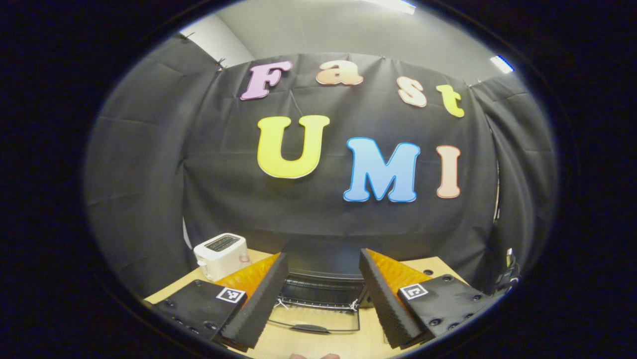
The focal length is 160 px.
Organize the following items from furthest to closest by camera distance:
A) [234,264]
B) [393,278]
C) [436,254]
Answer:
[436,254] > [234,264] > [393,278]

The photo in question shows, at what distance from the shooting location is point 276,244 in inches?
28.81

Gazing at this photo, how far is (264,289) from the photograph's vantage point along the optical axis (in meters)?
0.077

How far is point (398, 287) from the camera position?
0.227 feet

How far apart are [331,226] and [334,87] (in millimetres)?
783

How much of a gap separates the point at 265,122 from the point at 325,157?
36.8 cm

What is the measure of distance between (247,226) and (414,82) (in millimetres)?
1306

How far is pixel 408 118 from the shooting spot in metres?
0.650

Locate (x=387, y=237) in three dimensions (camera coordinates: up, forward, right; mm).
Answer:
(-300, 683, 335)

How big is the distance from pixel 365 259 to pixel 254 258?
72.3 cm

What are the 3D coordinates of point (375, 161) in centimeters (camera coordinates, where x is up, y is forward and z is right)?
(11.1, 67.6, 25.3)

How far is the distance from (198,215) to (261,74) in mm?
1050

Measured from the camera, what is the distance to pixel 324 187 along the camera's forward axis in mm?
703

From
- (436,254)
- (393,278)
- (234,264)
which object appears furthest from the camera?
(436,254)

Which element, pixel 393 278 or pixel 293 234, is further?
pixel 293 234

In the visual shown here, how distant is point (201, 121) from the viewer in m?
0.727

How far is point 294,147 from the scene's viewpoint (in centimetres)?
72.2

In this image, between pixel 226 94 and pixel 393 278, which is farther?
pixel 226 94

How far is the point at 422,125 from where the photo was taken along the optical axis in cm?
64.5

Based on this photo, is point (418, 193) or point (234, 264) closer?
point (234, 264)

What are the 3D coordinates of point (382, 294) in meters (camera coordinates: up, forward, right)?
(-0.076, 0.068, 0.038)

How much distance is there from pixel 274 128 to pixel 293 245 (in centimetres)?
59.7

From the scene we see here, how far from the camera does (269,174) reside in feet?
2.332
